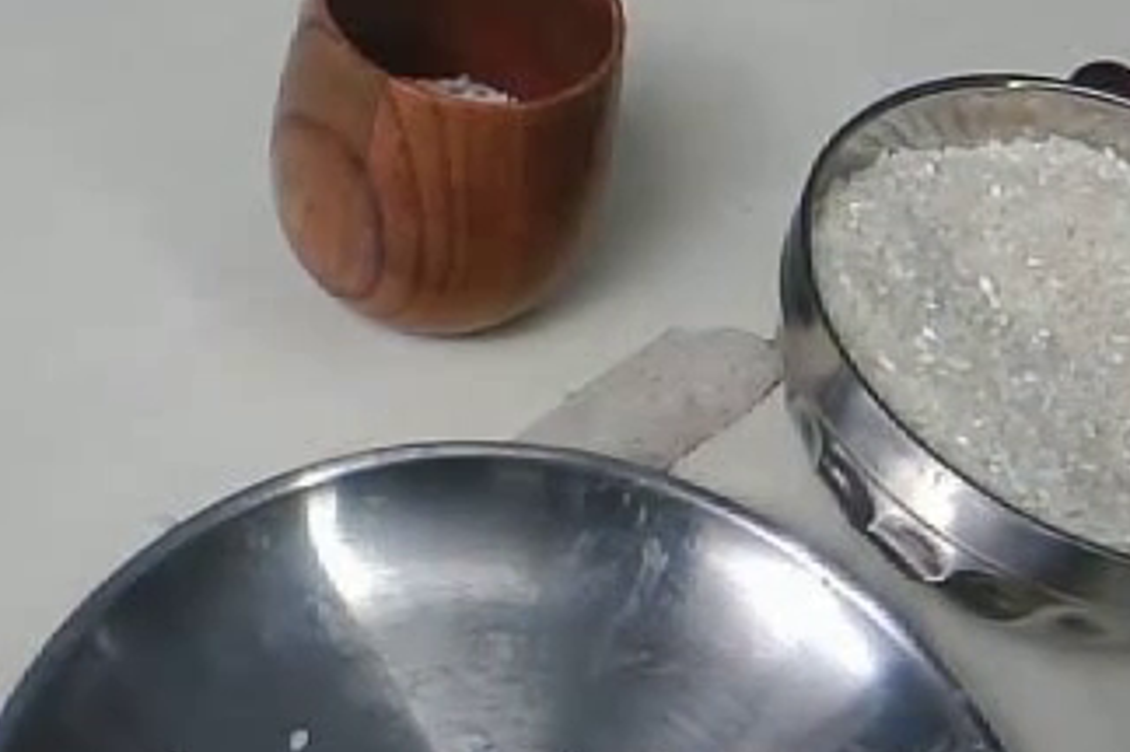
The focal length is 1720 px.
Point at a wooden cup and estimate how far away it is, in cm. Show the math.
Position in the image: (435, 208)
Opposite edges: (280, 91), (607, 146)
Apparent size = √((607 − 280)² + (146 − 91)²) = 332 px
Real size ≈ 6.9 cm
Distance = focal length × real size / apparent size = 1720 × 6.9 / 332 = 35.7 cm
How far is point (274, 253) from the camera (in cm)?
40.6
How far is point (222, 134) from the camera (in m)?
0.43
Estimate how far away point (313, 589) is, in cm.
34.3
